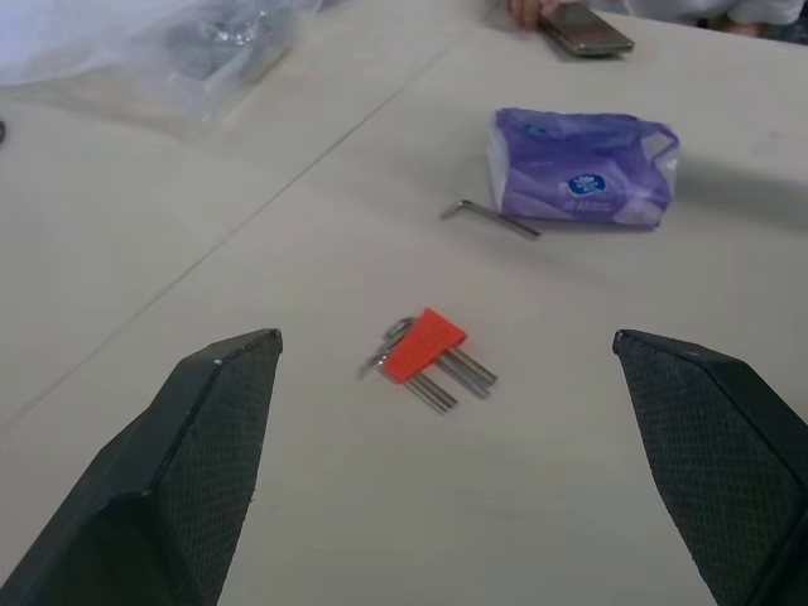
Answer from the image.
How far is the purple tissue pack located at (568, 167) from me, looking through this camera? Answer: Somewhere near 34.8 cm.
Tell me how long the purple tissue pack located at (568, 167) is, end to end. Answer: That's around 13.3 cm.
